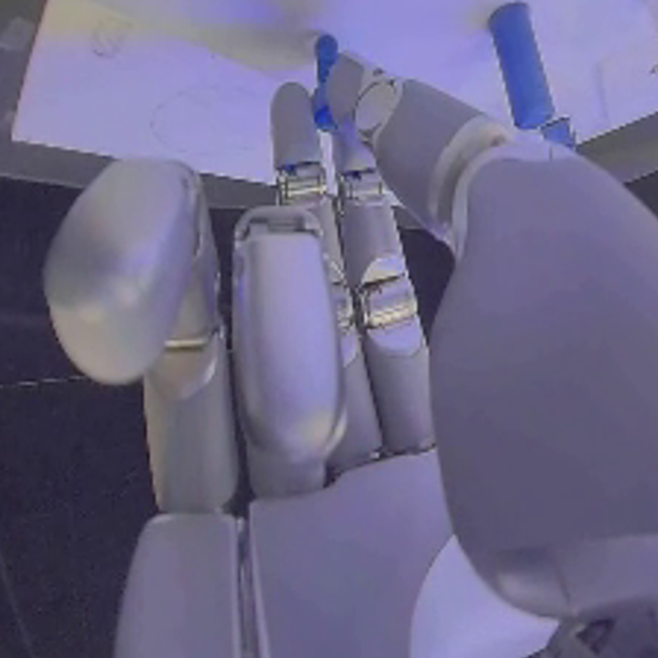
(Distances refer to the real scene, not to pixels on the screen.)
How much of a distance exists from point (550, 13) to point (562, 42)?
0.091 ft

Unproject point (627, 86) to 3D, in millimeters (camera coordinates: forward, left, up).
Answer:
(191, -198, 128)

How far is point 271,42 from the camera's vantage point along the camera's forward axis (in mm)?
139

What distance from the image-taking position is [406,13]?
130 millimetres

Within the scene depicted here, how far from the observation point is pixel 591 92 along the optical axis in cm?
20.0

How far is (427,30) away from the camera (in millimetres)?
141

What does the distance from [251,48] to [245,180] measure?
0.438 ft

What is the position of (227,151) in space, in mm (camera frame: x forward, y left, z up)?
(227, 63, 80)

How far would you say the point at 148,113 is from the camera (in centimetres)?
17.6

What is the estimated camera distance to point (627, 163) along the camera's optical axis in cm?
42.8

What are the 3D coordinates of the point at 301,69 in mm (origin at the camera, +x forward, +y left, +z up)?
(155, 16, 86)

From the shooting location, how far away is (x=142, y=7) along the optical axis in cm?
11.2

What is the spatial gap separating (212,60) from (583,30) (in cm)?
17.4

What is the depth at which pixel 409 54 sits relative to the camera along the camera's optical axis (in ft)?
0.510

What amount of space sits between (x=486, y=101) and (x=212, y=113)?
15.4 cm

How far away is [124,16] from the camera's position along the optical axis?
4.49 inches

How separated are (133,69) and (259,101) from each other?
0.062 m
